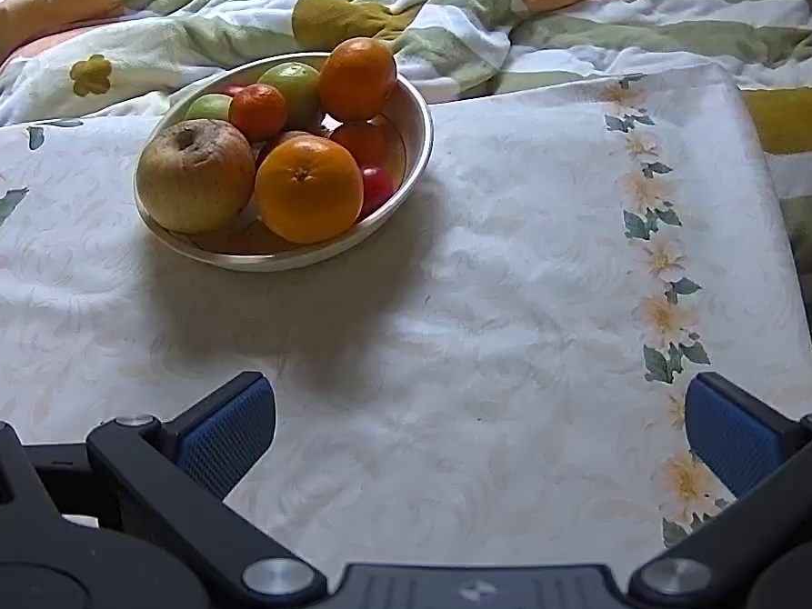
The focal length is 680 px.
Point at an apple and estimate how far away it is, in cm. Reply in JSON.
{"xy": [195, 171], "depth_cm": 34.5}
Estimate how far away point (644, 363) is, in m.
0.343
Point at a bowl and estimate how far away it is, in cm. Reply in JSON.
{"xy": [245, 245], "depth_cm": 38.3}
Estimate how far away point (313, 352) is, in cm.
35.2
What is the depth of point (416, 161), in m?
0.419
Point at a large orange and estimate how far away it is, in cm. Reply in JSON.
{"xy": [306, 188], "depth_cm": 33.5}
